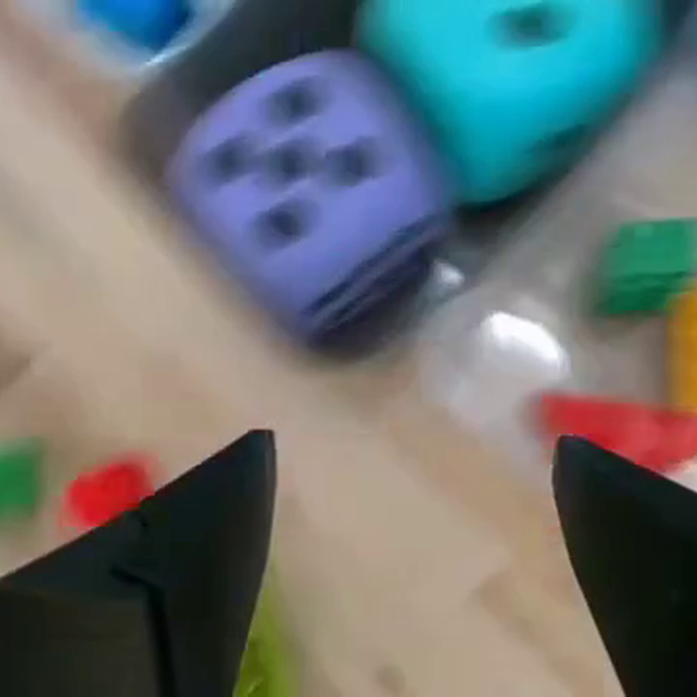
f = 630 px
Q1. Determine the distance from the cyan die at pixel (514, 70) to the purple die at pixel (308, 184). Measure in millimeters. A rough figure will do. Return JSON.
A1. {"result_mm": 81}

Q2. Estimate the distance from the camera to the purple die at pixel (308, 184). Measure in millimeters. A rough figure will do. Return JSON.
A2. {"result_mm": 222}

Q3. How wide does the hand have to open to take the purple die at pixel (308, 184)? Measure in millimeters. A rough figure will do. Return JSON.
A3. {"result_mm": 87}

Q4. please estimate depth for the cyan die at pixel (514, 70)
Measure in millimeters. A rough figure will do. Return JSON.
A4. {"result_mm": 216}

